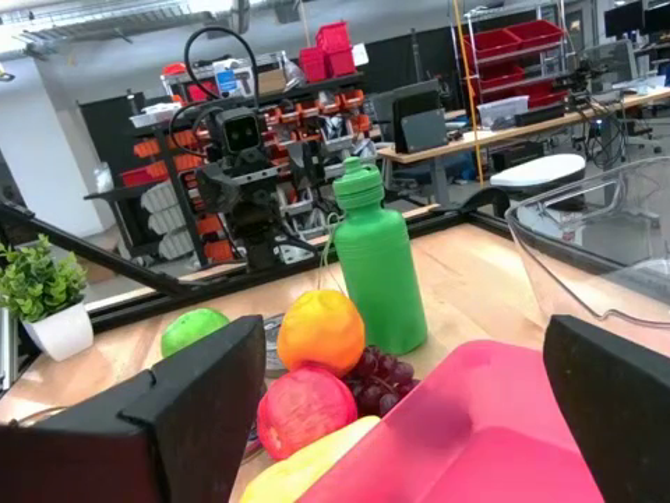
Q1. Does reaching the red apple at pixel (306,405) mean moving the hand left or right?
A1. Looks like left.

Q2. Does reaching the green apple at pixel (204,320) mean moving the hand left or right?
A2. Looks like left.

Q3. Would moving the gripper 6 centimeters in its pointing direction leave it still before the red apple at pixel (306,405)?
A3. Yes.

Q4. Does the direction the gripper faces take it within 4 centimeters of the green bottle?
A4. No.

Q5. up or down, end-effector frame, gripper line to the red apple at pixel (306,405), how far
(in centimeters)
A5. I'd say 14.6 centimeters down.

